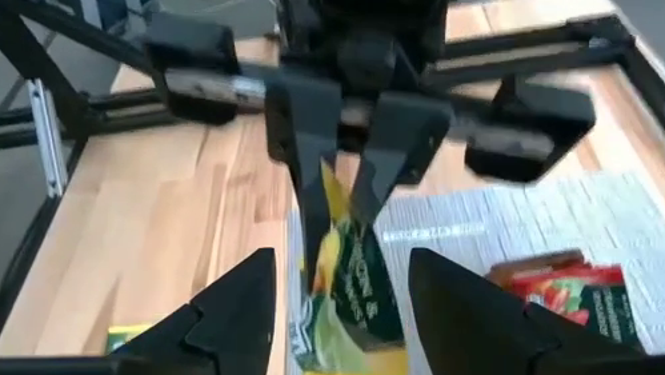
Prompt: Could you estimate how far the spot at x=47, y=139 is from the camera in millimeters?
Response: Roughly 551 mm

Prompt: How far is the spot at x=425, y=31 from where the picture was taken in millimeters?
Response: Roughly 176 mm

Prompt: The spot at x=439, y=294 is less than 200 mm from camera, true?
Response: Yes

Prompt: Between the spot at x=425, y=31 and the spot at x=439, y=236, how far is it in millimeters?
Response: Roughly 290 mm

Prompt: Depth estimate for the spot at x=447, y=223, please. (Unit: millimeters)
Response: Roughly 442 mm

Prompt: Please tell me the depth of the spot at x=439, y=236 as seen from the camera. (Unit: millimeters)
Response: Roughly 435 mm

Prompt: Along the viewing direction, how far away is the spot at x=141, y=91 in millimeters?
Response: Roughly 641 mm

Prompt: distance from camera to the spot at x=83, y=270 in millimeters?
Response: Roughly 471 mm

